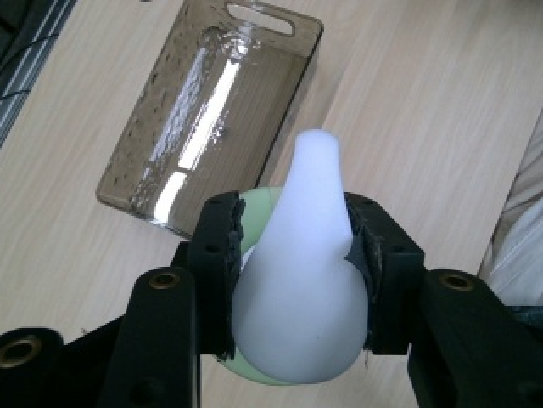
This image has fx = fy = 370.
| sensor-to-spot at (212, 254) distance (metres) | 0.077 |
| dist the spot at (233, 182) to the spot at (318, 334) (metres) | 0.370 |
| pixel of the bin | (206, 116) |
